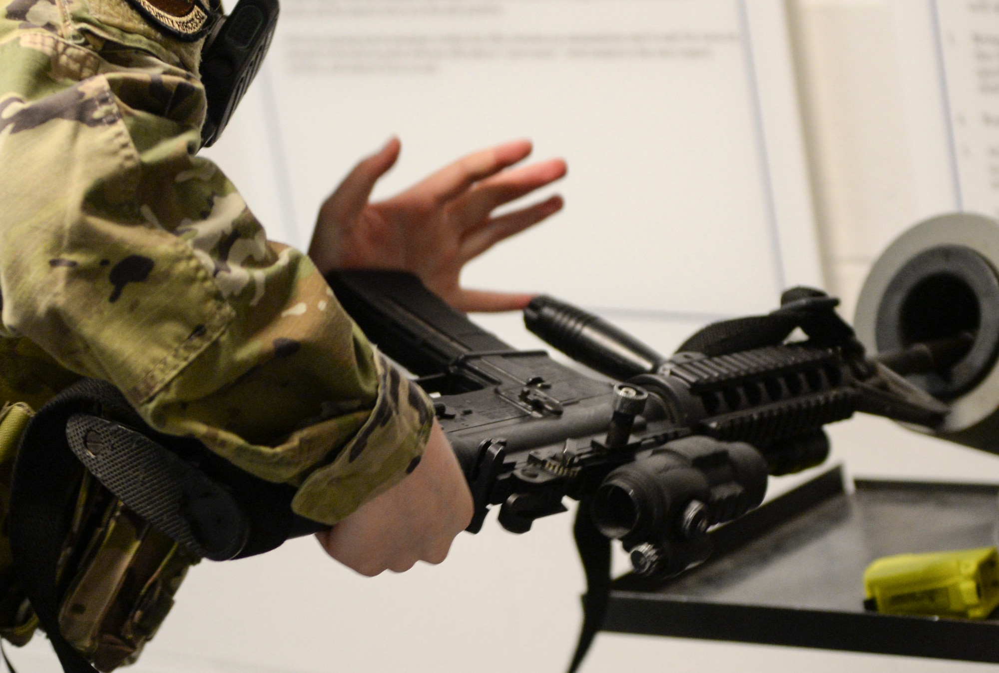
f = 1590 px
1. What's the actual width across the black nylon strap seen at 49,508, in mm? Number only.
36
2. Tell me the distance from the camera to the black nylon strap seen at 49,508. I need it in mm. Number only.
935
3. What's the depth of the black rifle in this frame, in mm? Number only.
1046
